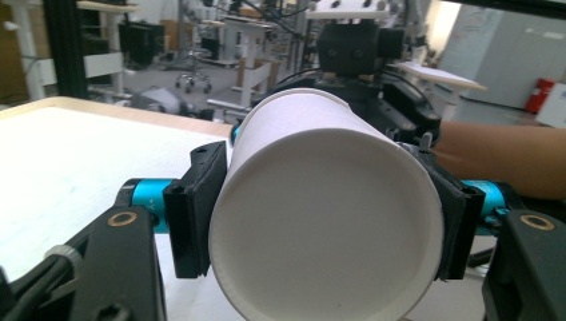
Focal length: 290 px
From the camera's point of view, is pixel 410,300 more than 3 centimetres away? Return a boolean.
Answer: true
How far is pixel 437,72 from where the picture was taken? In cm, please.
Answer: around 296.7 centimetres
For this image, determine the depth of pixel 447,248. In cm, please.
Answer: around 7.7 centimetres
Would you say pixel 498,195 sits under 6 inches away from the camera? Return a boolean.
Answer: true
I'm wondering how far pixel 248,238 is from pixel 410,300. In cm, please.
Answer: around 4.7 centimetres
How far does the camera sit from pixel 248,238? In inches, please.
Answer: around 3.0 inches
